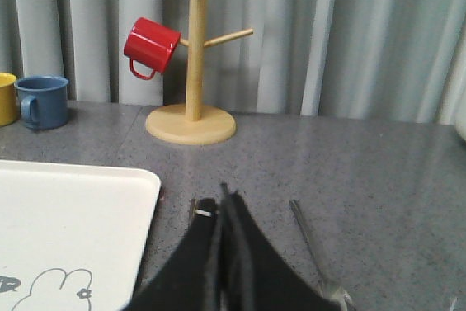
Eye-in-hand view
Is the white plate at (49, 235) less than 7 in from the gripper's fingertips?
No
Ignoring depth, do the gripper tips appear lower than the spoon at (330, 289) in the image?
No.
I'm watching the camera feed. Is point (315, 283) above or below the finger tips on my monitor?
Below.
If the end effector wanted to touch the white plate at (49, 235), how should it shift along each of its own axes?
Left by 0.166 m, down by 0.178 m, forward by 0.235 m.
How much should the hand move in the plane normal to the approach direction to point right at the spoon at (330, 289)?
Right by 0.097 m, down by 0.199 m.
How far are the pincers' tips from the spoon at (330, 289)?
About 0.291 m.
